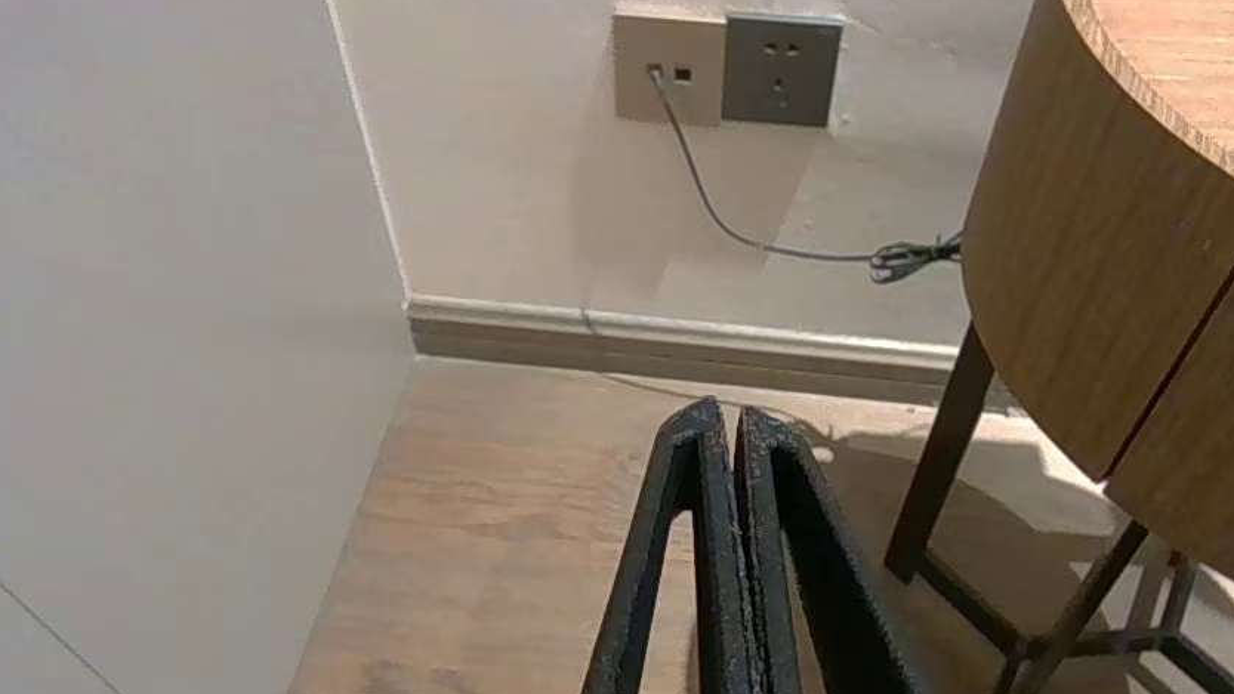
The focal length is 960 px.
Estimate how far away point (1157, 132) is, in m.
0.299
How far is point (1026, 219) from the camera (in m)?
0.362
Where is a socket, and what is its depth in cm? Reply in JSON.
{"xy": [784, 48], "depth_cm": 71.9}
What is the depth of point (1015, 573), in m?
0.976
